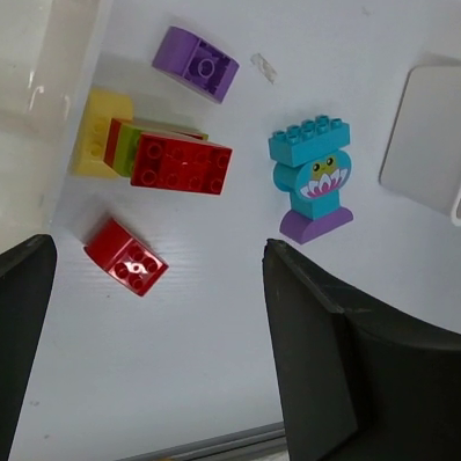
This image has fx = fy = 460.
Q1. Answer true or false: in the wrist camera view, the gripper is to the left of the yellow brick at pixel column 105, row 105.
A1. false

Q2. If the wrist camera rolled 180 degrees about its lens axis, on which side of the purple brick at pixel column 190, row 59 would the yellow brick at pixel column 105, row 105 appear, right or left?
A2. right

